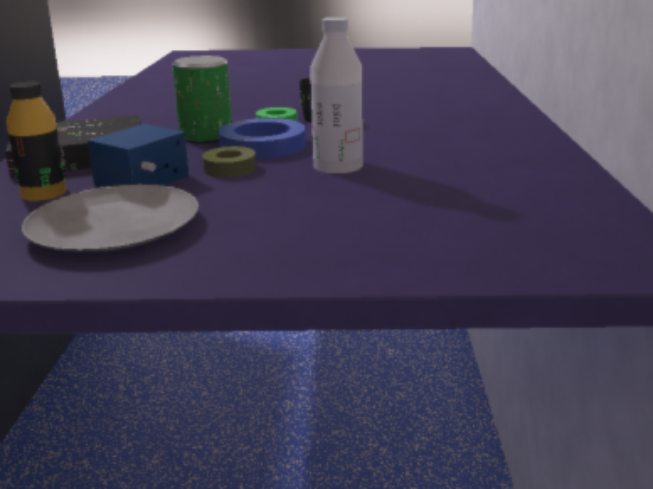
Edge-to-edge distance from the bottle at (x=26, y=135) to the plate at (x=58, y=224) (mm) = 44
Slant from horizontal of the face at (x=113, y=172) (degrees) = 90
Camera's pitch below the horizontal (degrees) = 25
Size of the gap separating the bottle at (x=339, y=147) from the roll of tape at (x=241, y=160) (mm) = 71
